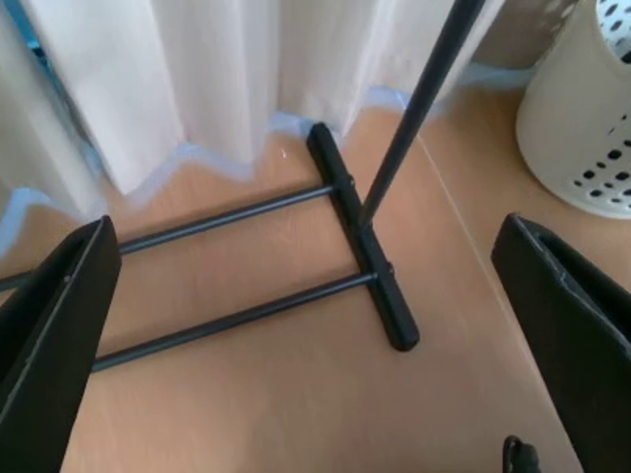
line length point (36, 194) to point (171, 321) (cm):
32
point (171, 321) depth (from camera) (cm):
78
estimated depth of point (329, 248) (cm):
86
